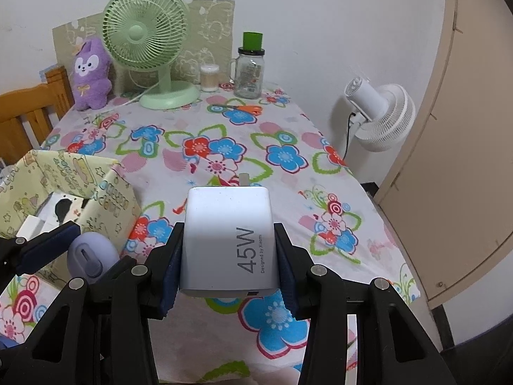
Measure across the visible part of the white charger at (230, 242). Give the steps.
Actual size: about 4.4 cm
Endpoints: (183, 242), (275, 242)
Size in pixels = 275 - 183 = 92 px
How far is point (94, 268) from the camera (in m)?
0.104
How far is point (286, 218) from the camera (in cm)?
29.3
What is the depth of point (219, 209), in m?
0.108
